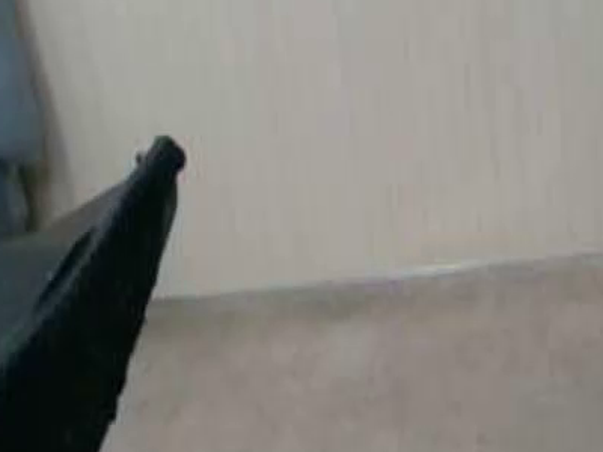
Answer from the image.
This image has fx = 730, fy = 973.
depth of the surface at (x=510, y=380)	976 mm
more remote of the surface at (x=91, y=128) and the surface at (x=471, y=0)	the surface at (x=91, y=128)
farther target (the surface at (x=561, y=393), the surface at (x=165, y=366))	the surface at (x=165, y=366)
